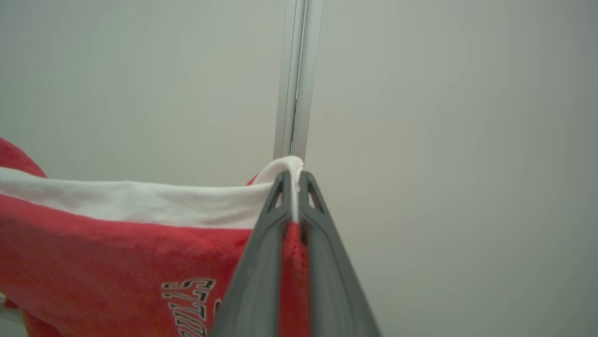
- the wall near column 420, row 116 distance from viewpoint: 446 millimetres.
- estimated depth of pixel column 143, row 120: 533 millimetres.
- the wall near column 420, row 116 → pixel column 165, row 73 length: 556 millimetres.
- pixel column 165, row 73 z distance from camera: 509 millimetres.
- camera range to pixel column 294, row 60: 470 millimetres.
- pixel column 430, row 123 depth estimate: 445 millimetres.
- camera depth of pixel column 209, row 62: 494 millimetres.
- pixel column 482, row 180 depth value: 443 millimetres.
